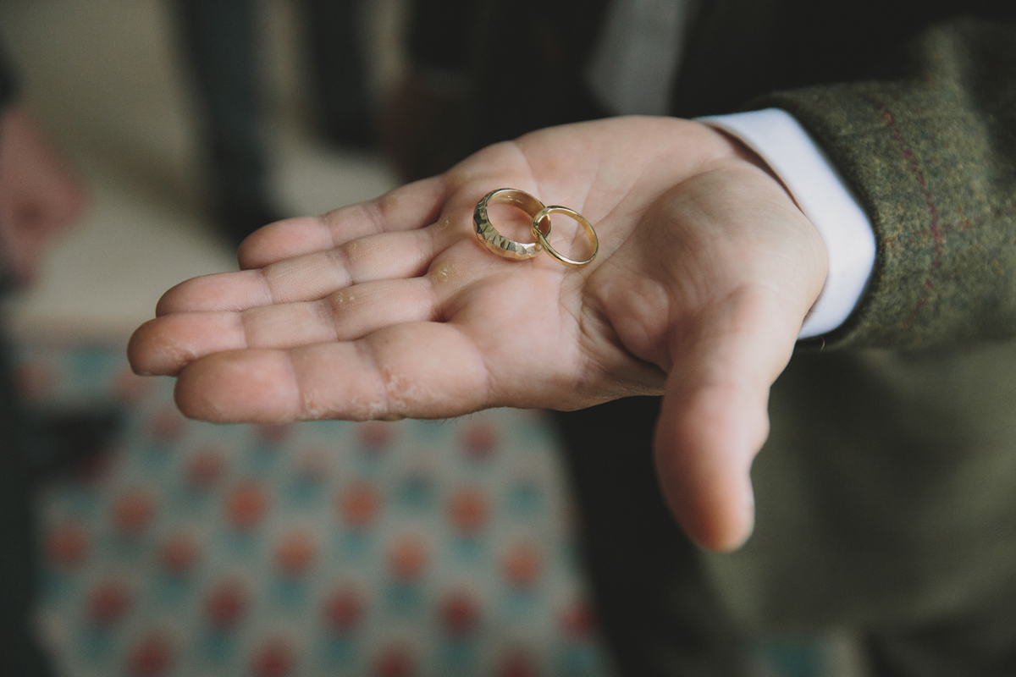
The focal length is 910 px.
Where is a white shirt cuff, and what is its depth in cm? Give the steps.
Position in the image: (814, 206)
Endpoints: (766, 108), (855, 305)
Apparent size = √((855 - 766)² + (305 - 108)²) = 216 px
Physical size ≈ 5.7 cm
Distance = focal length × physical size / apparent size = 910 × 5.7 / 216 = 24.0 cm
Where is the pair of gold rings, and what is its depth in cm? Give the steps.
Position in the image: (537, 228)
Endpoints: (472, 213), (599, 245)
Apparent size = √((599 - 472)² + (245 - 213)²) = 131 px
Physical size ≈ 3.7 cm
Distance = focal length × physical size / apparent size = 910 × 3.7 / 131 = 25.7 cm
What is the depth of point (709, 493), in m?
0.183
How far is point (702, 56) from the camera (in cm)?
26.1
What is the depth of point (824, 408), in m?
0.292
